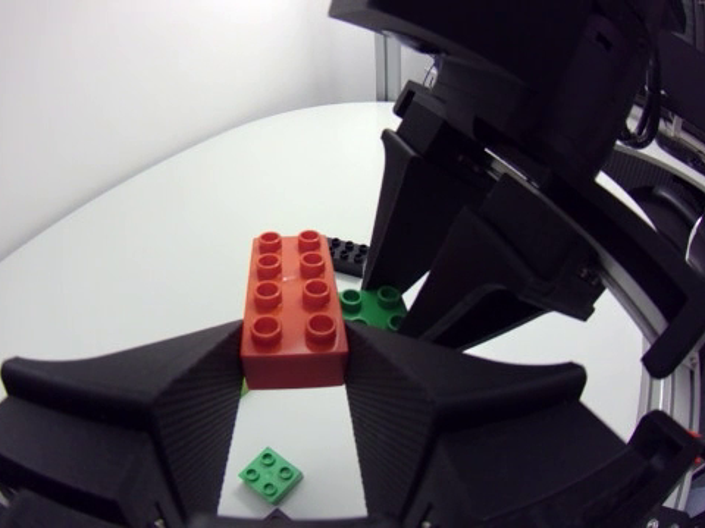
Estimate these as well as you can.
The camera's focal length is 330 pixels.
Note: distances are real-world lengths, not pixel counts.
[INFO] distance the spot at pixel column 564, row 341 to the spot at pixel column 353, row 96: 1.10 meters
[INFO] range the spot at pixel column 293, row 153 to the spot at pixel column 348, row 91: 0.64 meters
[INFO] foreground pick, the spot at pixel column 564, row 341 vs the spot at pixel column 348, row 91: the spot at pixel column 564, row 341
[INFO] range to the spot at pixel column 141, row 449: 0.03 meters
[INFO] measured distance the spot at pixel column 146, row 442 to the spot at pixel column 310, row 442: 0.22 meters
